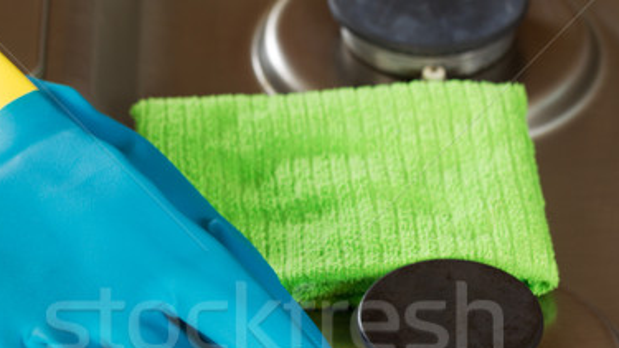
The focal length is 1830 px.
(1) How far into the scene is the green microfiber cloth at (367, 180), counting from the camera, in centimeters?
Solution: 74.4 centimeters
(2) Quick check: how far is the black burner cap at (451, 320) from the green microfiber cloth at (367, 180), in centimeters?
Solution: 8.9 centimeters
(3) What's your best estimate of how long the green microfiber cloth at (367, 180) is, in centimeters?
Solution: 16.7 centimeters
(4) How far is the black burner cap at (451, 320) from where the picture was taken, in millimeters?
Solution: 681 millimeters
